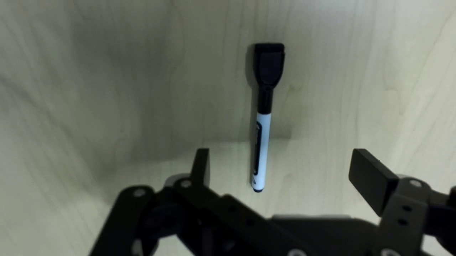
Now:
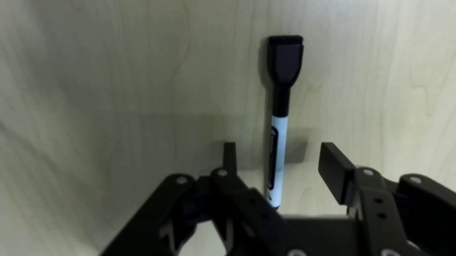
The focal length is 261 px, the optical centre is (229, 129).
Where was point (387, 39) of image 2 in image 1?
[363, 47]
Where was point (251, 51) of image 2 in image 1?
[239, 56]
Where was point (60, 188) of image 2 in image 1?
[72, 169]
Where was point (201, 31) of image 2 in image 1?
[194, 38]
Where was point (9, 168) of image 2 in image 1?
[29, 151]
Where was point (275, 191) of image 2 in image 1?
[259, 176]
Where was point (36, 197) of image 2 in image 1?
[52, 175]
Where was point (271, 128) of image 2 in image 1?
[256, 123]
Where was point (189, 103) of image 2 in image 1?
[184, 100]
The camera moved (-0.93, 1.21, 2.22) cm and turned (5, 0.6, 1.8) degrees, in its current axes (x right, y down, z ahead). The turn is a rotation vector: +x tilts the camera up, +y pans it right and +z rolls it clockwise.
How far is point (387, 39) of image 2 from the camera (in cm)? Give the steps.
In image 1: (363, 47)
Lens distortion: small
Without the rotation = (363, 47) rotated by (-5, -0.6, -1.8) degrees = (354, 68)
Parallax in x = 354 - 387 = -33 px
Pixels from centre = 354 - 229 = 125 px
Depth = (focal length * move right - pixels from centre * move ahead) / parallax = (261 * (-0.93) - 125 * 2.22) / (-33) = (-242.73 - 277.5) / (-33) = -520.23 / (-33) = 15.8 cm
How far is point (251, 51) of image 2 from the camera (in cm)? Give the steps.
In image 1: (239, 56)
Lens distortion: small
Without the rotation = (239, 56) rotated by (-5, -0.6, -1.8) degrees = (234, 80)
Parallax in y = 80 - 51 = 29 px
Pixels from centre = 80 - 129 = -49 px
Depth = (focal length * move down - pixels from centre * move ahead) / parallax = (261 * 1.21 - (-49) * 2.22) / 29 = (315.81 - (-108.78)) / 29 = 424.59 / 29 = 14.6 cm
